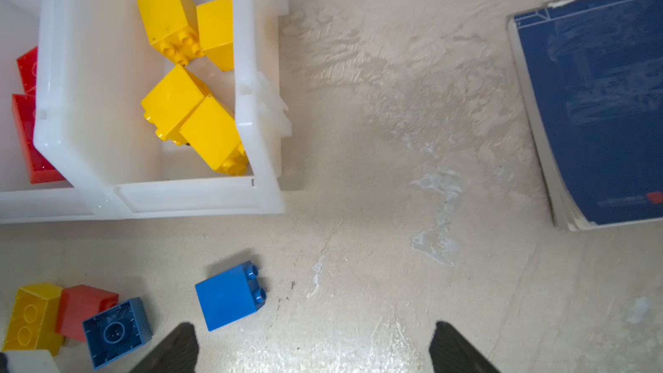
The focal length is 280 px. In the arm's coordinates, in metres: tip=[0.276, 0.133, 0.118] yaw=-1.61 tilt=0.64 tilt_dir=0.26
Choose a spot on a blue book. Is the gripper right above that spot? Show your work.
Blue book: at (622, 107)
Where the gripper would land: (344, 281)
Offset right in the image: about 0.162 m
Offset up in the image: about 0.097 m
Image right, in the arm's axes = (cos(yaw), sin(yaw)) = (cos(-1.61), sin(-1.61)) = (-0.039, -0.999)
Image up, in the arm's axes = (-sin(yaw), cos(yaw)) = (0.999, -0.039)
Move = offset right * image right + offset up * image up = 0.162 * (-0.039, -0.999) + 0.097 * (0.999, -0.039) = (0.091, -0.166) m
New position = tip + move = (0.276, 0.133) + (0.091, -0.166) = (0.367, -0.033) m
Distance to move = sqrt(0.091^2 + (-0.166)^2) = 0.189 m
Lined up (within 0.02 m)? 0.189 >= 0.02, so no
